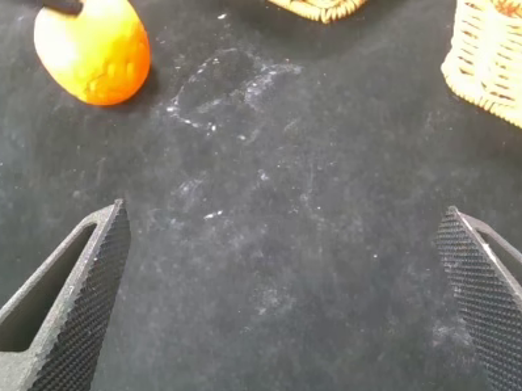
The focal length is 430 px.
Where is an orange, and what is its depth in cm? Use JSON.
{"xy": [92, 45], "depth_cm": 27.2}
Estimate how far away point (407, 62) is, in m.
0.254
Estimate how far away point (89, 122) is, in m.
0.322
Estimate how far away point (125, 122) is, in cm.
30.9
